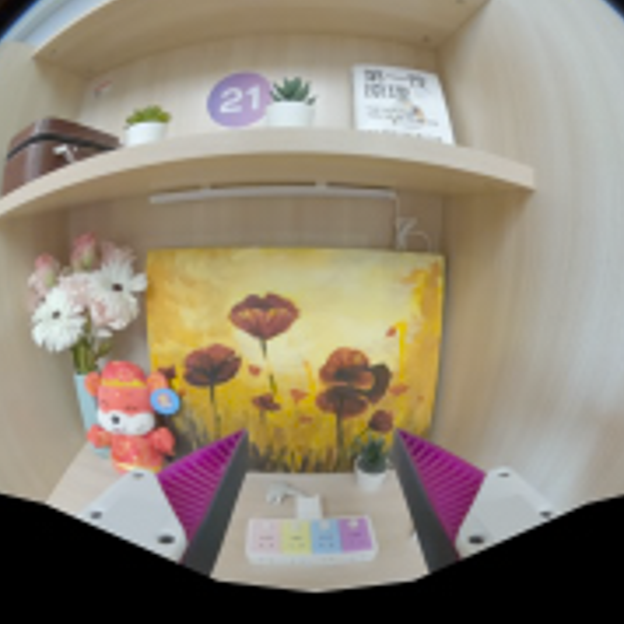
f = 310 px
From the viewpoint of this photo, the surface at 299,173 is 35.1 cm away.
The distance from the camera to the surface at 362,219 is 49.4 cm.
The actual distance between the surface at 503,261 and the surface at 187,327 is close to 47.2 cm.
